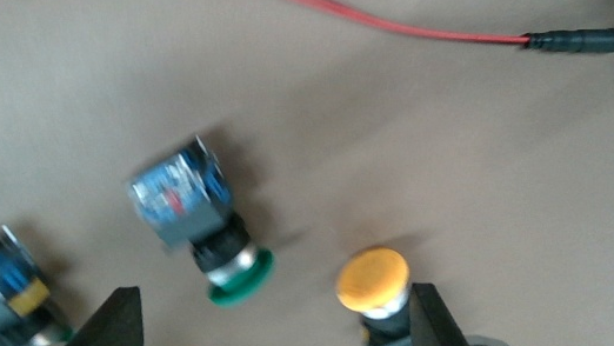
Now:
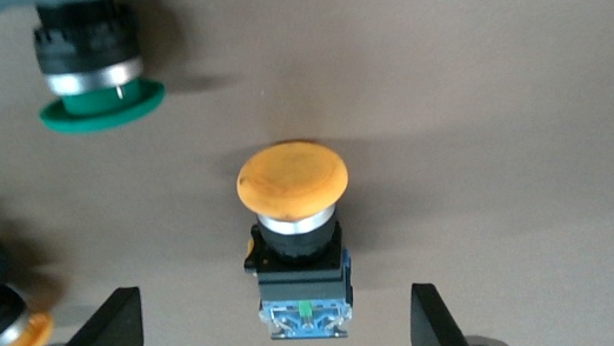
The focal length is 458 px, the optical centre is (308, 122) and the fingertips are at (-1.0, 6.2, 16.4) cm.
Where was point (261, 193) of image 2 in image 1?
[355, 297]
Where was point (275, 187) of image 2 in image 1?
[362, 290]
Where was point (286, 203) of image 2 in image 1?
[372, 297]
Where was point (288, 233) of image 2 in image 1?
[385, 316]
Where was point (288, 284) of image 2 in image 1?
out of view
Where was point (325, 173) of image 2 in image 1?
[390, 267]
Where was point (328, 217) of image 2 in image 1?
[405, 295]
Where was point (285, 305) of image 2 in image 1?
out of view
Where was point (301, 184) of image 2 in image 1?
[377, 281]
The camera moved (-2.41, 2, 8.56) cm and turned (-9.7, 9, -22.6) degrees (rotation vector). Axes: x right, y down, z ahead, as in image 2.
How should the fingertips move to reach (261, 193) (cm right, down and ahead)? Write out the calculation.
Match in image 1: (355, 297)
Lens distortion: small
Corrected for the turn = (355, 297) rotated by (9.7, -9, 22.6) degrees = (231, 206)
Disparity in x = 231 − 261 = -30 px
Pixels from centre = 231 − 308 = -77 px
Depth = (focal length × move right − pixels from centre × move ahead) / disparity = (458 × (-2.41) − (-77) × 8.56) / (-30) = (-1103.78 − (-659.12)) / (-30) = -444.66 / (-30) = 14.8 cm
Right of the camera = (x − centre x) × depth / focal length = (261 − 308) × 14.8 / 458 = -1.5 cm
Down from the camera = (y − centre y) × depth / focal length = (193 − 122) × 14.8 / 458 = 2.3 cm
From the fingertips = (right, down, depth) − fingertips = (-1.5, 2.3, 14.8) − (-1.0, 6.2, 16.4) = (-0.5, -3.9, -1.6) cm
Between the fingers? no
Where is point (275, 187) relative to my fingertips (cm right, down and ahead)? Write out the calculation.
Match in image 1: (362, 290)
Lens distortion: small
Corrected for the turn = (362, 290) rotated by (9.7, -9, 22.6) degrees = (240, 202)
Disparity in x = 240 − 275 = -35 px
Pixels from centre = 240 − 308 = -68 px
Depth = (focal length × move right − pixels from centre × move ahead) / disparity = (458 × (-2.41) − (-68) × 8.56) / (-35) = (-1103.78 − (-582.08)) / (-35) = -521.7 / (-35) = 14.9 cm
Right of the camera = (x − centre x) × depth / focal length = (275 − 308) × 14.9 / 458 = -1.1 cm
Down from the camera = (y − centre y) × depth / focal length = (187 − 122) × 14.9 / 458 = 2.1 cm
From the fingertips = (right, down, depth) − fingertips = (-1.1, 2.1, 14.9) − (-1.0, 6.2, 16.4) = (-0.1, -4.1, -1.5) cm
Between the fingers? no
